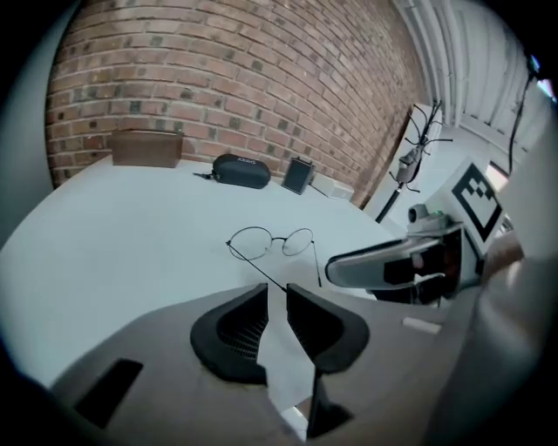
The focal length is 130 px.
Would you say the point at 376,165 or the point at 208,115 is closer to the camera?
the point at 208,115

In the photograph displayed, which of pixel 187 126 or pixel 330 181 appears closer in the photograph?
pixel 187 126

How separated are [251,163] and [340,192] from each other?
53.9 cm

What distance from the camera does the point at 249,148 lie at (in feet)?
1.62

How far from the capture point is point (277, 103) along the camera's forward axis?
42.0cm

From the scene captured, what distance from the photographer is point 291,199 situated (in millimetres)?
420

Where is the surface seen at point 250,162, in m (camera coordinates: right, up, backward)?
(-0.075, 0.154, -0.332)

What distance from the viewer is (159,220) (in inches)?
6.19

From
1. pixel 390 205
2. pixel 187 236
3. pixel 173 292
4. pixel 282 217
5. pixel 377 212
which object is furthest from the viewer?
pixel 377 212

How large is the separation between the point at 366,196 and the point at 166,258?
156.4 cm

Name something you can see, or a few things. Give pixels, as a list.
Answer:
- glasses (254, 244)

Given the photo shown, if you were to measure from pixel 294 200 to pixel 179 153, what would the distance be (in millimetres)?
408

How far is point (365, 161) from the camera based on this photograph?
88.6 cm

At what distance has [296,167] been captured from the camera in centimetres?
45.4

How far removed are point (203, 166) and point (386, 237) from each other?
0.81 m

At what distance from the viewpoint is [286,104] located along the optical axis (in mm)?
436

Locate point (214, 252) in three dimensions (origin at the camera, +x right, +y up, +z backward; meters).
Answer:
(-0.084, -0.042, -0.159)

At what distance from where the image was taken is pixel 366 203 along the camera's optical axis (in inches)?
52.71
